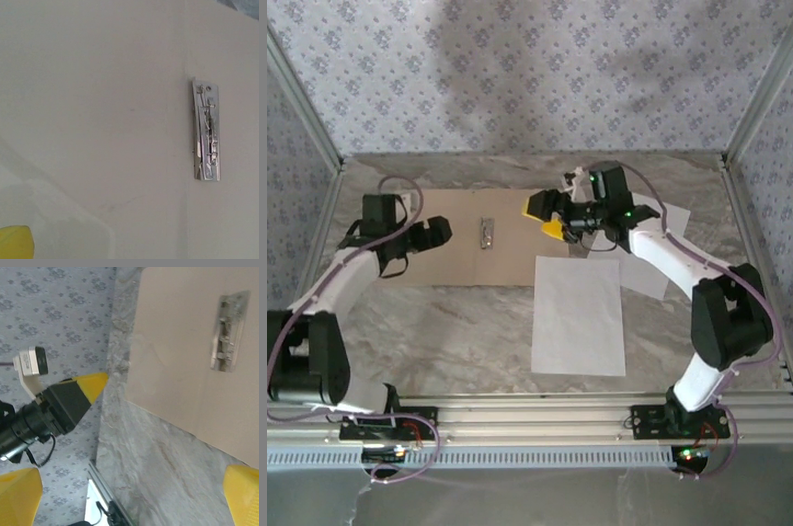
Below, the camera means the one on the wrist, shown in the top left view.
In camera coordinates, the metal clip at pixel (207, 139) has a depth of 26 centimeters.
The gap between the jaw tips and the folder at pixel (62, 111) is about 15 centimeters.
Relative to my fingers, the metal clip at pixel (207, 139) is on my right.
